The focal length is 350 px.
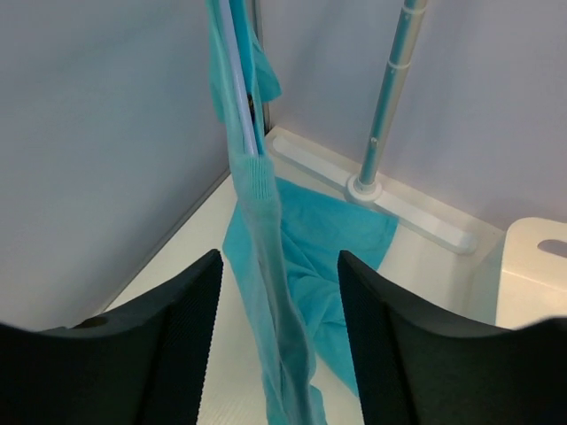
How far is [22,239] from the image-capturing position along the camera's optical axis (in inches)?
14.69

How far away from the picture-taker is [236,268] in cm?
51.1

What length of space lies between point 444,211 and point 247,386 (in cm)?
39.6

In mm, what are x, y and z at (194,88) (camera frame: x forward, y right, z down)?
(489, -129, -180)

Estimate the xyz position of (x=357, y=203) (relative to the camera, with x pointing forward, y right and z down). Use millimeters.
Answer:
(557, 117, -20)

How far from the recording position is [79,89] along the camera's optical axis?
0.350 meters

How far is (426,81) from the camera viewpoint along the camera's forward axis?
424 millimetres

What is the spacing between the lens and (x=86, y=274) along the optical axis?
48.1cm

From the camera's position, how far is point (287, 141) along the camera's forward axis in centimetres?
63.3

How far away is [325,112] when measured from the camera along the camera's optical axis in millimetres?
564

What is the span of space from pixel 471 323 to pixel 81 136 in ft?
1.363

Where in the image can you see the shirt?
[266, 221]

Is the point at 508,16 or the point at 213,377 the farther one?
the point at 213,377

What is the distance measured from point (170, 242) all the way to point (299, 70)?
0.335 meters

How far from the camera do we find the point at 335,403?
1.372ft

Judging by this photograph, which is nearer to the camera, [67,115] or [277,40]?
[67,115]

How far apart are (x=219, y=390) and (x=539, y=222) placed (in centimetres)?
44.6

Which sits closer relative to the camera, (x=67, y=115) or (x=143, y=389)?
(x=143, y=389)
